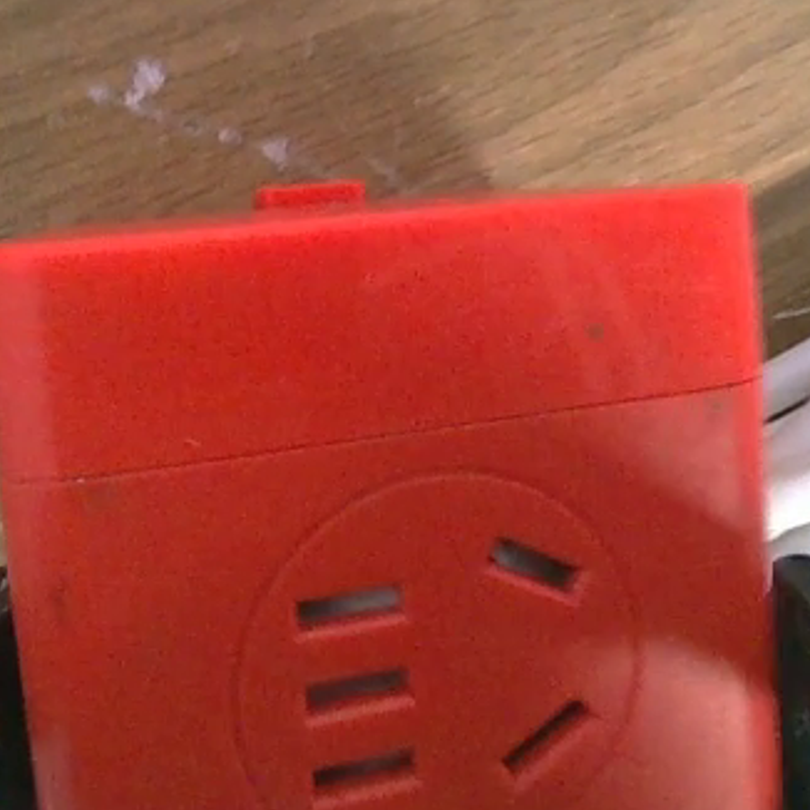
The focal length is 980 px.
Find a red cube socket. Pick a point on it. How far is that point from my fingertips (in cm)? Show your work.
Where the fingertips would meet: at (408, 623), depth ~ 9.5 cm
Red cube socket: at (386, 488), depth ~ 7.0 cm
Forward = object depth - fingertip depth = 7.0 - 9.5 = -2.5 cm
Right of the fingertips ~ -0.2 cm
Down from the fingertips ~ -1.9 cm
Distance = sqrt(forward**2 + right**2 + down**2) = sqrt((-2.5)**2 + (-0.2)**2 + (-1.9)**2) = 3.1 cm
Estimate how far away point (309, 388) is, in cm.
6.8
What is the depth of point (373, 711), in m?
0.071
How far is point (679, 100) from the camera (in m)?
0.139
